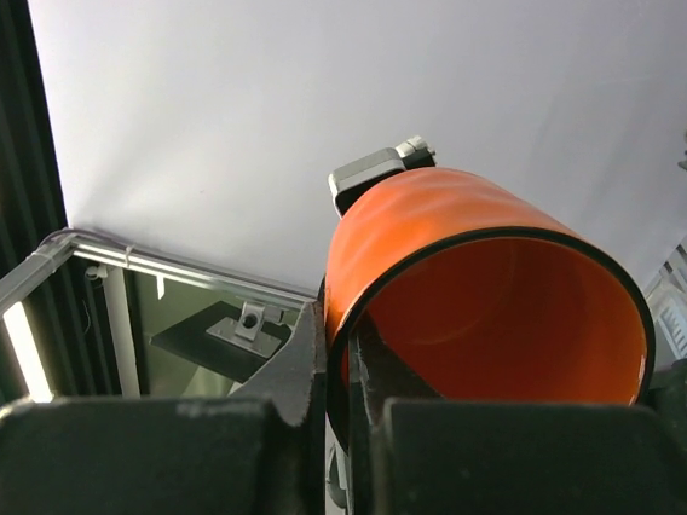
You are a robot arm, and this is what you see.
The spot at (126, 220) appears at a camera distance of 790 mm.
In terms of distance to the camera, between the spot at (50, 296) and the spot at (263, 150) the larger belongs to the spot at (50, 296).
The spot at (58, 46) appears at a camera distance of 635 mm.
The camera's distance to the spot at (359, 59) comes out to 568 mm.
